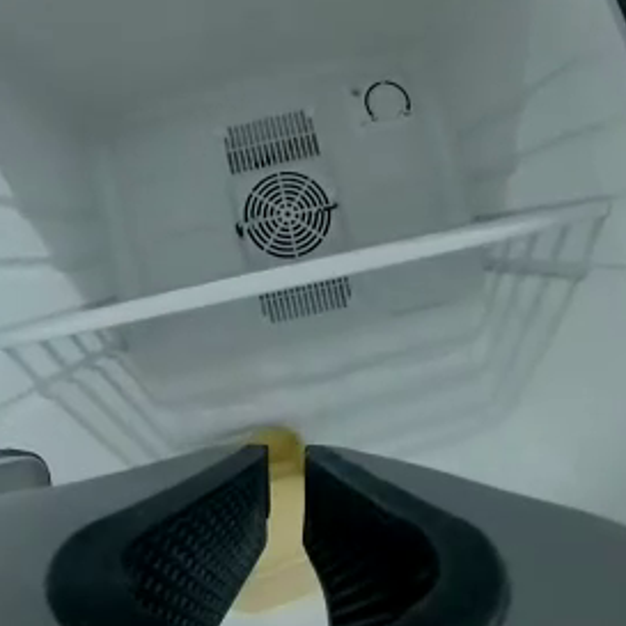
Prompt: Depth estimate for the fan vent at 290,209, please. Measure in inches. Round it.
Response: 13 inches, roughly.

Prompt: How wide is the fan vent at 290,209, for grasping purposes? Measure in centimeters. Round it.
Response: I'd estimate 8 centimeters.

